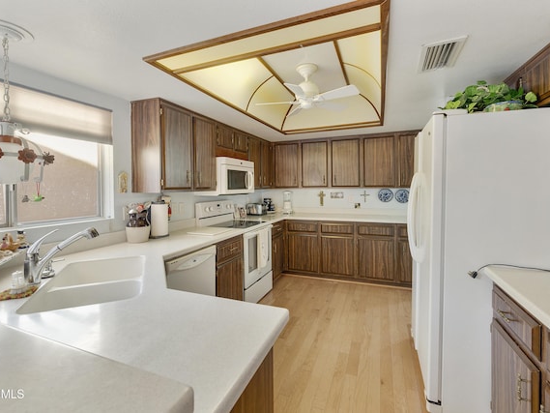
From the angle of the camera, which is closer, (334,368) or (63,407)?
(63,407)

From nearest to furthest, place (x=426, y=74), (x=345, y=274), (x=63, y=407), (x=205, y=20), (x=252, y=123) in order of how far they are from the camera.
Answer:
(x=63, y=407), (x=205, y=20), (x=426, y=74), (x=252, y=123), (x=345, y=274)

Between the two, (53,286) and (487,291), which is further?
(487,291)

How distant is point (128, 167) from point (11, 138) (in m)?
1.21

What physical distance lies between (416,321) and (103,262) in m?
2.33

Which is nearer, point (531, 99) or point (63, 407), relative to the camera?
point (63, 407)

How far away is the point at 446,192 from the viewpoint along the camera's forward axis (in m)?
1.59

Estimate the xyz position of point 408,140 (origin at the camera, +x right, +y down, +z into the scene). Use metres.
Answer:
(1.82, -0.90, 3.78)

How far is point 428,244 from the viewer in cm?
169

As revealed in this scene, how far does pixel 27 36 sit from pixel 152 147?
1081 mm

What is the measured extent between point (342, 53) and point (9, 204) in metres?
2.64

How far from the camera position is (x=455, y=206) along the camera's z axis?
5.15ft

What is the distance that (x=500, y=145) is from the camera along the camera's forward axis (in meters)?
1.50

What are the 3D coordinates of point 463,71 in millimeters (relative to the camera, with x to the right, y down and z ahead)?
(1253, -905, 1857)

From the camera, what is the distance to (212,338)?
77cm

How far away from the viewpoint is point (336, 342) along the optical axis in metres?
2.36

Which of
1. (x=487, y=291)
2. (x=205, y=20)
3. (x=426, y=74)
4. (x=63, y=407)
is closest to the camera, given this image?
(x=63, y=407)

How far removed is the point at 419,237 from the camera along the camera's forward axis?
6.26 ft

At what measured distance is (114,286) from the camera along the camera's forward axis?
4.63 ft

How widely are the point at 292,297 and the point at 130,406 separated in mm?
3131

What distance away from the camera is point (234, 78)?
8.22ft

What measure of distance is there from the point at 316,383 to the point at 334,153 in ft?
10.2

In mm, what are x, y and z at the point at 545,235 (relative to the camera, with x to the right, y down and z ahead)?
(1400, 150, 1463)
